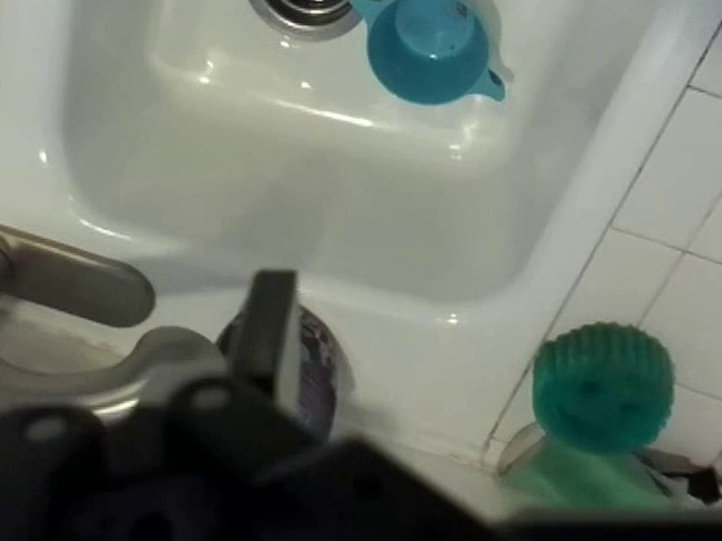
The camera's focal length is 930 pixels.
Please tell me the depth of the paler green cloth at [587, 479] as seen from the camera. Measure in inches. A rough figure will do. The estimated depth of the paler green cloth at [587, 479] from the camera is 28 inches.
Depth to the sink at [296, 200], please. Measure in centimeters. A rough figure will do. In camera coordinates, the sink at [296, 200] has a depth of 77 centimeters.
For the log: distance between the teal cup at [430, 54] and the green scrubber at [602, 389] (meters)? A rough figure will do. Taking depth into account, the teal cup at [430, 54] and the green scrubber at [602, 389] are 0.30 meters apart.
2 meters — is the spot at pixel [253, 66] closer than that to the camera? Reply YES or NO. YES.
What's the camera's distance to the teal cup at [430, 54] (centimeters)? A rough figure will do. Seen from the camera, the teal cup at [430, 54] lies at a depth of 75 centimeters.
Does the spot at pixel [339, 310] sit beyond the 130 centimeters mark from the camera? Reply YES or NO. NO.
